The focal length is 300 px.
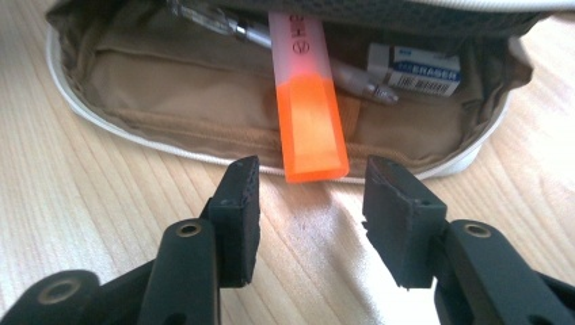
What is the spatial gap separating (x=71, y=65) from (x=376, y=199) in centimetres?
15.7

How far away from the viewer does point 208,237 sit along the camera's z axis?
0.209ft

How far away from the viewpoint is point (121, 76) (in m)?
0.152

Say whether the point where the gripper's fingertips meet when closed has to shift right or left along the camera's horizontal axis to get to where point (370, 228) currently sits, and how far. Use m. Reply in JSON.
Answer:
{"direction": "right", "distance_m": 0.018}

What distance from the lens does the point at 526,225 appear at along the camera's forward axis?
0.123m

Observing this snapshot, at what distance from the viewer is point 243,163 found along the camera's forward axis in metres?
0.092

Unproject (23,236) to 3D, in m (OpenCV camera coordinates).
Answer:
(-0.114, 0.032, 0.127)

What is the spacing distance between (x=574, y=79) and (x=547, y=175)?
6.3 cm

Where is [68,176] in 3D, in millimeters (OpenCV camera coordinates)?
(-103, 7, 138)

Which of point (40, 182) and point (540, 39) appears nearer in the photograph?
point (40, 182)

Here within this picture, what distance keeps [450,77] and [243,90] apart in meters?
0.099

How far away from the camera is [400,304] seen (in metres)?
0.113

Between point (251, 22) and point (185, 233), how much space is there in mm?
126

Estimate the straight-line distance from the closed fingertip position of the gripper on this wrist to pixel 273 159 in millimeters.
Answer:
27

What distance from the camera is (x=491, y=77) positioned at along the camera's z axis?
137 millimetres

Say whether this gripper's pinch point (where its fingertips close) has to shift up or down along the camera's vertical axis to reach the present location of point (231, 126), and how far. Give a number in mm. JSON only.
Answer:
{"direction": "up", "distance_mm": 23}

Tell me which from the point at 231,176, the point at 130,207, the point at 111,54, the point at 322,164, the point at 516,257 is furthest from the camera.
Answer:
the point at 111,54

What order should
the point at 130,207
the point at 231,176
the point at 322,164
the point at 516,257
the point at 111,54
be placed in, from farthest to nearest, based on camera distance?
the point at 111,54 → the point at 130,207 → the point at 322,164 → the point at 231,176 → the point at 516,257

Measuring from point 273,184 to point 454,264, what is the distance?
0.274ft

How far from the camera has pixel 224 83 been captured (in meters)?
0.150

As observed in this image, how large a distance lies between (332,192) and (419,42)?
87 millimetres

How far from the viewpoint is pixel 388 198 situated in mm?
81

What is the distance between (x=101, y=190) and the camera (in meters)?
0.135

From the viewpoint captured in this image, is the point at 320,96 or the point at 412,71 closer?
the point at 320,96

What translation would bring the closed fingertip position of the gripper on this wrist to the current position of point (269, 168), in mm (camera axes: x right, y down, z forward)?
(-17, -4, 19)

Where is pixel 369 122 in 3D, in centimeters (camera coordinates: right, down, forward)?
(3.9, -1.9, 13.9)
